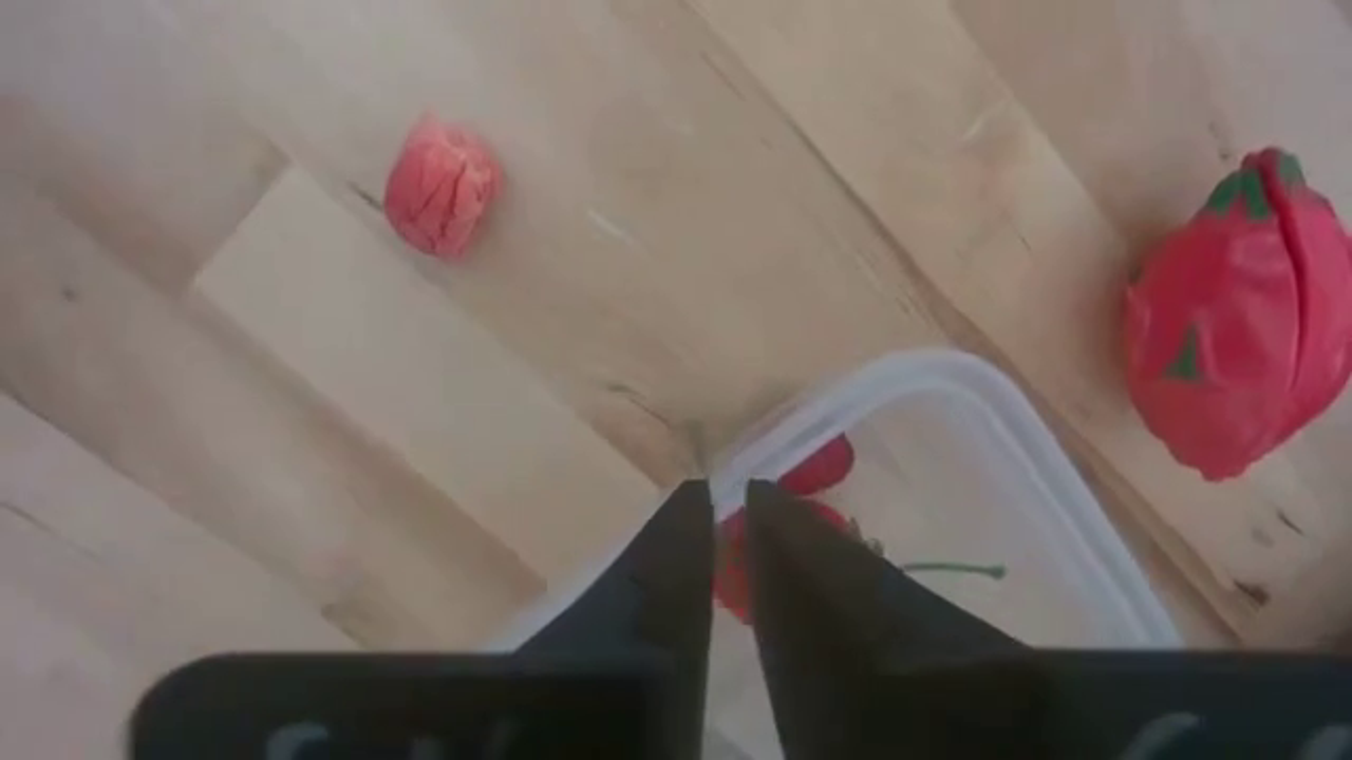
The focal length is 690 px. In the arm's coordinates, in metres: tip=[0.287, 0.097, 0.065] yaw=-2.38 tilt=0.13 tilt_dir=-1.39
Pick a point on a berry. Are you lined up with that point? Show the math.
Berry: pixel (442, 188)
Where the gripper would land: (690, 382)
Gap right in the image ~ -0.056 m
Gap up in the image ~ 0.050 m
Image right, in the arm's axes = (cos(yaw), sin(yaw)) = (cos(-2.38), sin(-2.38)) = (-0.724, -0.690)
Image up, in the arm's axes = (-sin(yaw), cos(yaw)) = (0.690, -0.724)
Move = gap right * image right + gap up * image up = -0.056 * (-0.724, -0.690) + 0.050 * (0.690, -0.724) = (0.075, 0.002) m
Goal = tip + move = (0.287, 0.097) + (0.075, 0.002) = (0.362, 0.099) m
Distance to move = sqrt(0.075**2 + 0.002**2) = 0.075 m
Lined up (within 0.02 m)? 0.075 >= 0.02, so no
